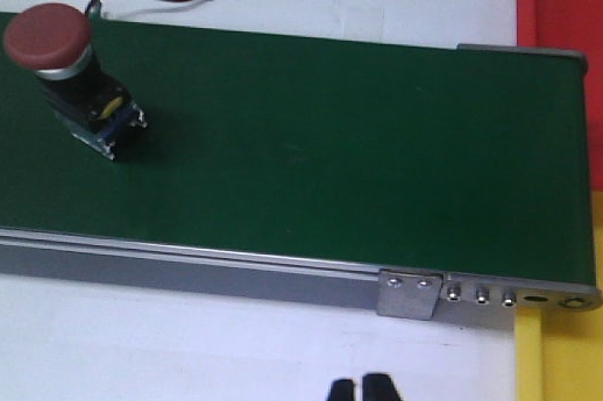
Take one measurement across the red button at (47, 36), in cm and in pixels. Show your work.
Real span ≈ 3.7 cm
Edge pixels: (4, 36), (90, 36)
Span in pixels = 90 - 4 = 86 px
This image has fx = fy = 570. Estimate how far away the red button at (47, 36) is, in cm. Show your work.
Depth = focal length · real span / span in pixels = 570 · 3.7 / 86 = 24.5 cm
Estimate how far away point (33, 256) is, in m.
0.38
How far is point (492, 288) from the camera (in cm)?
29.1
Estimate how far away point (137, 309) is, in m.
0.36
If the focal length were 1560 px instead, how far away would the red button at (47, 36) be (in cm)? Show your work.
Depth = focal length · real span / span in pixels = 1560 · 3.7 / 86 = 67.1 cm
